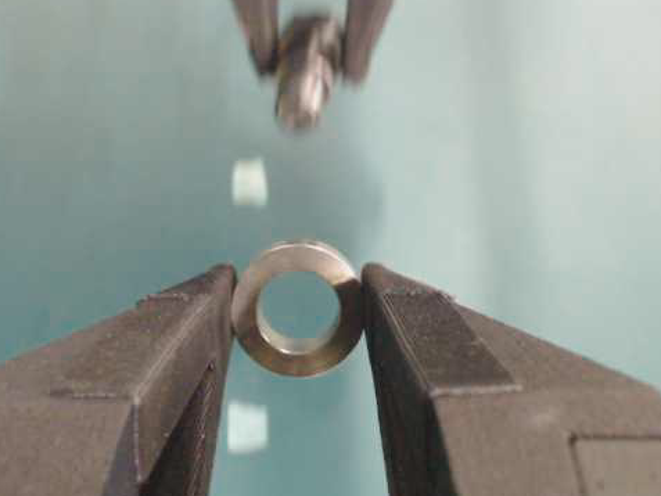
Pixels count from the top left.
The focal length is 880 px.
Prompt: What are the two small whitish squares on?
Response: They are on the teal surface.

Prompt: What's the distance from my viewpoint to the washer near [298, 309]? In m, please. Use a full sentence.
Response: Measured from the camera, the washer near [298, 309] is 0.295 m away.

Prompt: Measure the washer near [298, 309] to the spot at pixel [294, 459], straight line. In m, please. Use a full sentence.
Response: The washer near [298, 309] and the spot at pixel [294, 459] sit about 0.051 m from each other.

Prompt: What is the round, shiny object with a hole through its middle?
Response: It is a metal ring, like a washer or bushing.

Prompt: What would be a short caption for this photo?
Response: Gripper holding a metal ring

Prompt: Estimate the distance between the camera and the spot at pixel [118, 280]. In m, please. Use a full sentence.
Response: In camera coordinates, the spot at pixel [118, 280] has a depth of 0.296 m.

